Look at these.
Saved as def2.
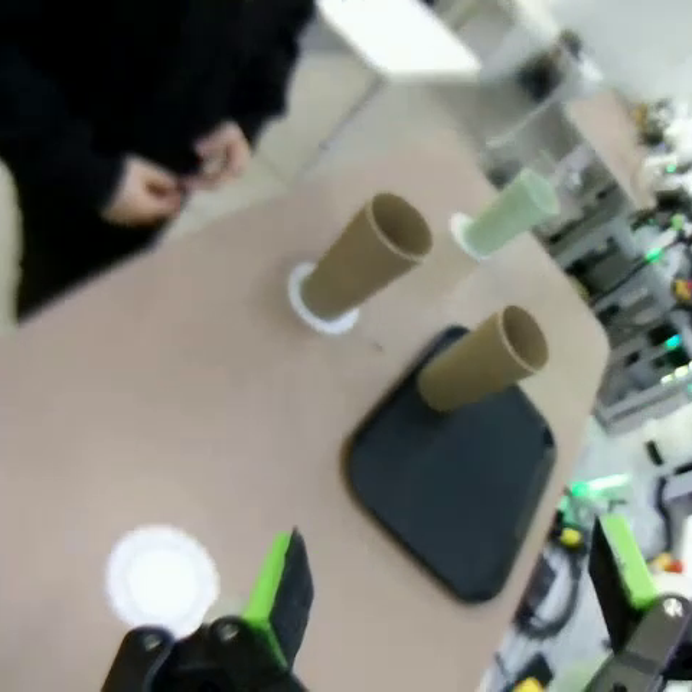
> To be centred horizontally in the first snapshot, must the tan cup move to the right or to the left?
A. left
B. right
A
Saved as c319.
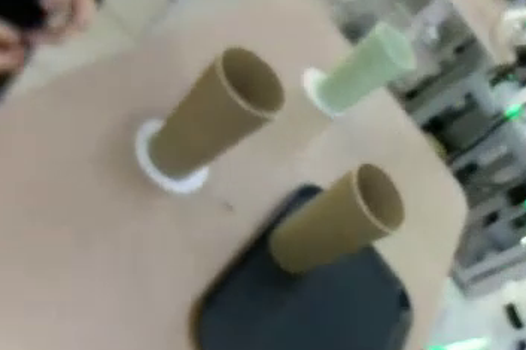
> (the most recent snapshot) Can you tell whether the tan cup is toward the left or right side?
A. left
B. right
B
